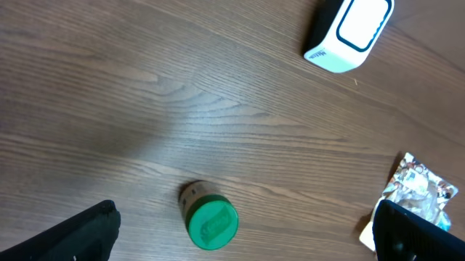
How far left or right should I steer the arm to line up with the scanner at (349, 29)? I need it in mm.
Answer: 174 to the right
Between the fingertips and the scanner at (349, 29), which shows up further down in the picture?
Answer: the fingertips
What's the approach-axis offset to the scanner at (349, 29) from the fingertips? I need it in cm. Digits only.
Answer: 31.6
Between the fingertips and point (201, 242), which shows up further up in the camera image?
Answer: the fingertips
